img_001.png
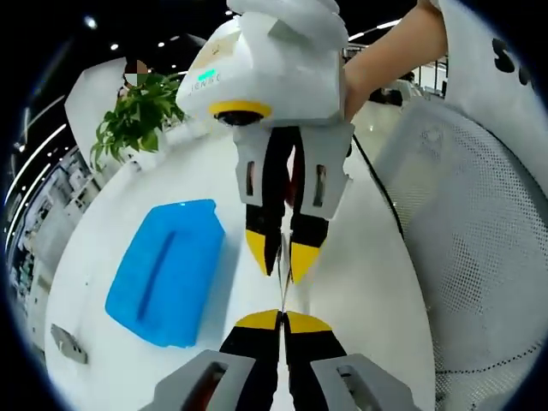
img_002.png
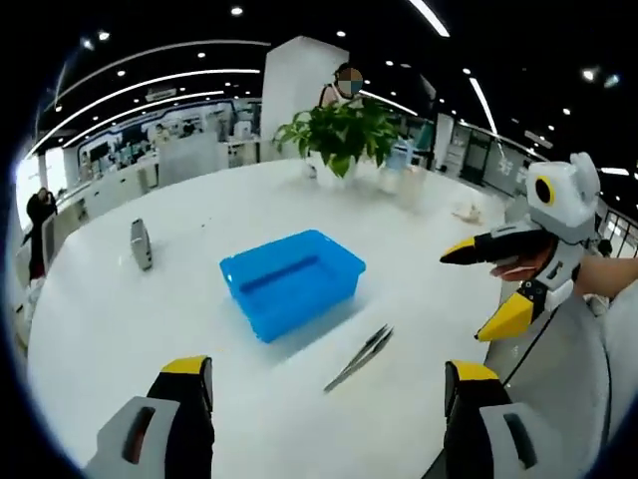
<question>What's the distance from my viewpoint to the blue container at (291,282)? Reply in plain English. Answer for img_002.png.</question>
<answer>Maybe 31.6 centimeters.</answer>
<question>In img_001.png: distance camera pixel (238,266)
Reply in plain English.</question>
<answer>I'd say 19.8 centimeters.</answer>
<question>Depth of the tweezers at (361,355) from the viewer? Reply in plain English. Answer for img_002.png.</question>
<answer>23.3 centimeters.</answer>
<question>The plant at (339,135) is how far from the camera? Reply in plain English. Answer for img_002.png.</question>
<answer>Around 50.1 centimeters.</answer>
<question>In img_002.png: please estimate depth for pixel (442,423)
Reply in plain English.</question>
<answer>About 15.6 centimeters from the camera.</answer>
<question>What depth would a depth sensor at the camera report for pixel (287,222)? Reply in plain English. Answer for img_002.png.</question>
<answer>Around 47.9 centimeters.</answer>
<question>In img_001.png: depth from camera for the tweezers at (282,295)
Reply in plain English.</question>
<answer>About 16.8 centimeters.</answer>
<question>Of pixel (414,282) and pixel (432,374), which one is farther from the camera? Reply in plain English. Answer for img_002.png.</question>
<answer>Pixel (414,282) is more distant.</answer>
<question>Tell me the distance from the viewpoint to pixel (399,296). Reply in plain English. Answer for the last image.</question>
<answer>Its depth is about 31.8 centimeters.</answer>
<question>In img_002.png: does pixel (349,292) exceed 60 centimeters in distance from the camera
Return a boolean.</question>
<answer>False</answer>
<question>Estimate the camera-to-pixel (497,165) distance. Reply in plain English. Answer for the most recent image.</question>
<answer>Somewhere near 387.0 centimeters.</answer>
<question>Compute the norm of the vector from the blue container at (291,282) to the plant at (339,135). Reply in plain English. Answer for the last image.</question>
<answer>Close to 42.2 centimeters.</answer>
